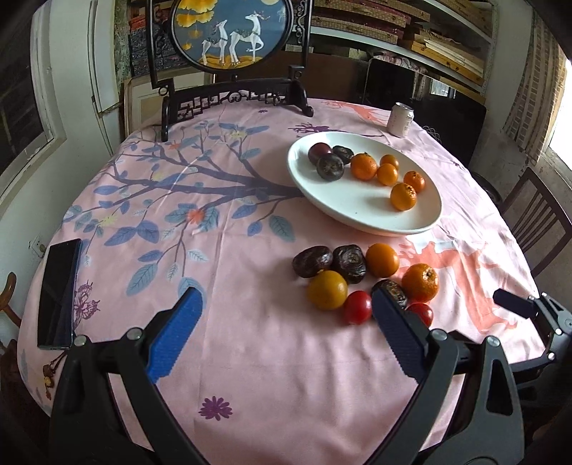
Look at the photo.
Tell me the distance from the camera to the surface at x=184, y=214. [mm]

267 mm

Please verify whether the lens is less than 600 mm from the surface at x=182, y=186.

Yes

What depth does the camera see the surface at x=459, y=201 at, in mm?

337 mm

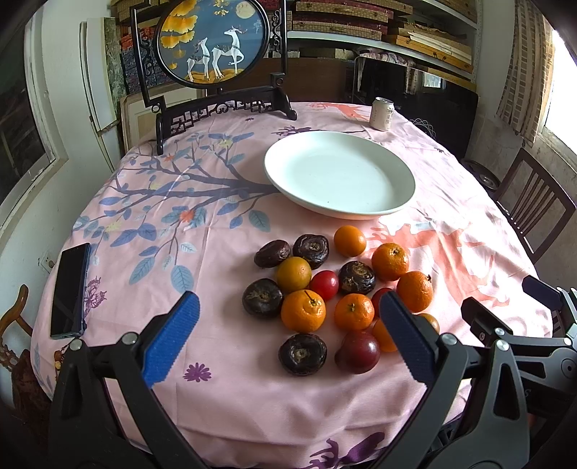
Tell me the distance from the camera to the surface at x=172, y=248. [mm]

262 mm

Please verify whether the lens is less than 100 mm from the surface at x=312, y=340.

No

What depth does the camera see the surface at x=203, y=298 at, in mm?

219 mm

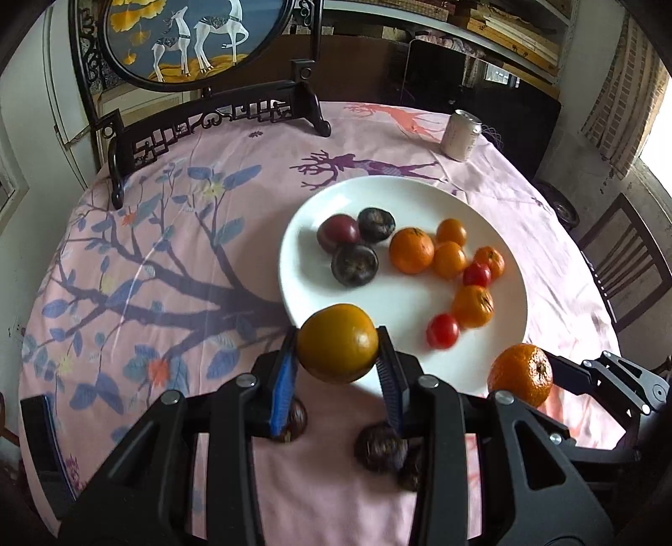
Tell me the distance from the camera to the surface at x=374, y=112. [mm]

510 mm

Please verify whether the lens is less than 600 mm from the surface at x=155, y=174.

Yes

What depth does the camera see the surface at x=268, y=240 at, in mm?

263 mm

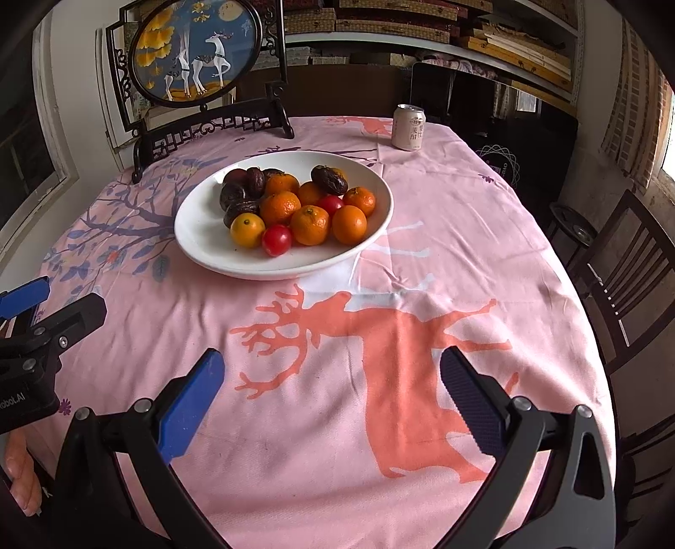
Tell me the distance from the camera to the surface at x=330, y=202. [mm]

267 mm

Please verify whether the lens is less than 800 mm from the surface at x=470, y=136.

No

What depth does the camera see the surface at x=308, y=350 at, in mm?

197 mm

